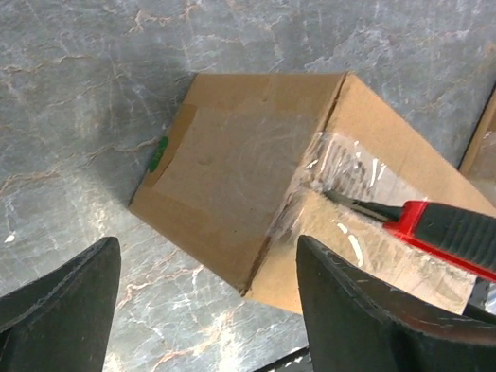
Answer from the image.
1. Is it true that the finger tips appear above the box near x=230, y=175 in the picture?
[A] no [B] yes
[A] no
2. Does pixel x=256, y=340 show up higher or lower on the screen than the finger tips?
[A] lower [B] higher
[A] lower
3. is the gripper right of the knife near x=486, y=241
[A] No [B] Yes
[A] No
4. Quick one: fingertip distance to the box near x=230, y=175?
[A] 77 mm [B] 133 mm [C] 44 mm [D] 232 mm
[C] 44 mm
